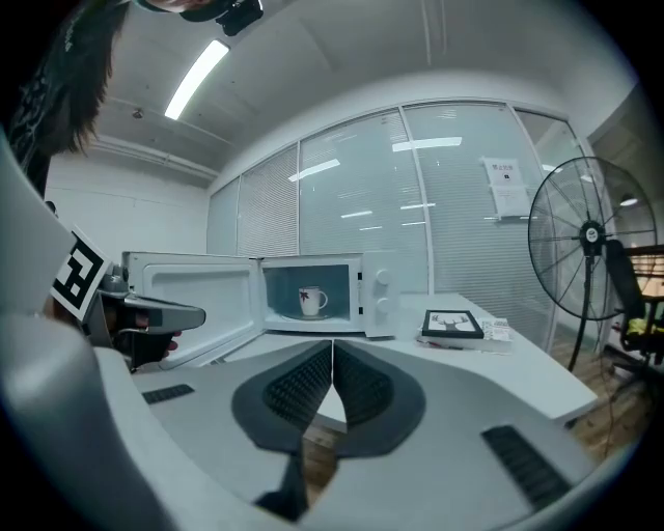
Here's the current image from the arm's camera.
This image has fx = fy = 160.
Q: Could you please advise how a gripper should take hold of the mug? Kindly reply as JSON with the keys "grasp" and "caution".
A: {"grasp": "Hold it gently by the handle or around the body, keeping it upright", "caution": "Avoid squeezing hard or knocking it against anything nearby, as it may break or spill"}
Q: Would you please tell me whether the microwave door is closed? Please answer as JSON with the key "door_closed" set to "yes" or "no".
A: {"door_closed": "no"}
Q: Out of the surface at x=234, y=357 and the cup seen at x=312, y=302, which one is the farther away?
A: My answer is the cup seen at x=312, y=302.
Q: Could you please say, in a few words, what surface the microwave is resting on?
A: A white tabletop
